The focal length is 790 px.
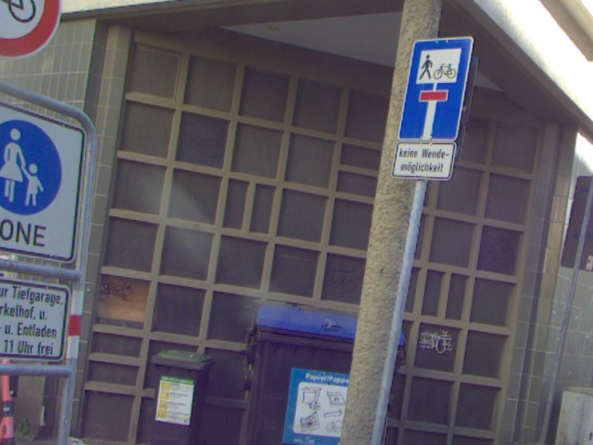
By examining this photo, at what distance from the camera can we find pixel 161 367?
267 inches

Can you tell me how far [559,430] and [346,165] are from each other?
3.42m

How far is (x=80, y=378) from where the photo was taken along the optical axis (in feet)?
11.6

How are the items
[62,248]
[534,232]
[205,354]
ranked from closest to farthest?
[62,248], [205,354], [534,232]

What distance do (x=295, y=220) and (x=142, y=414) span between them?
87.3 inches

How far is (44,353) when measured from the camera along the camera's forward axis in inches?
135

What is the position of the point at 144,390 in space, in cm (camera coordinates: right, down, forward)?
(-137, 146, 713)

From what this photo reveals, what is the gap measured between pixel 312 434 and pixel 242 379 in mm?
1307

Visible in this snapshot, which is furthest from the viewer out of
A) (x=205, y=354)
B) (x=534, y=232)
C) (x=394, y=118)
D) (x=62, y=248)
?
(x=534, y=232)

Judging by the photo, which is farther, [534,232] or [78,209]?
[534,232]

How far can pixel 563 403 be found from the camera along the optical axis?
813cm

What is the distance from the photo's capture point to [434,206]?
7569mm

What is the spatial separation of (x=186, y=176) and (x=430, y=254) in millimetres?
2378

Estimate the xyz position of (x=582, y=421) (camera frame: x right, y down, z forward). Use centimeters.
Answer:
(289, 193, 766)

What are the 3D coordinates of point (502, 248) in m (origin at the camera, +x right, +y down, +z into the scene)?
(2.04, 0.25, 7.71)

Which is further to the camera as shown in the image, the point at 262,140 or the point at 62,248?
the point at 262,140

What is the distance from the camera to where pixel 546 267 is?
777cm

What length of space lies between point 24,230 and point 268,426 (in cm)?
324

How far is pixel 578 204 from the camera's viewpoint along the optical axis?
747cm

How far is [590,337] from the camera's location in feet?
28.6

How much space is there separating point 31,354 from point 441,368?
499 centimetres

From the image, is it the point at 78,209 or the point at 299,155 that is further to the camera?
the point at 299,155

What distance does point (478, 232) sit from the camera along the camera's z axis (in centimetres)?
768
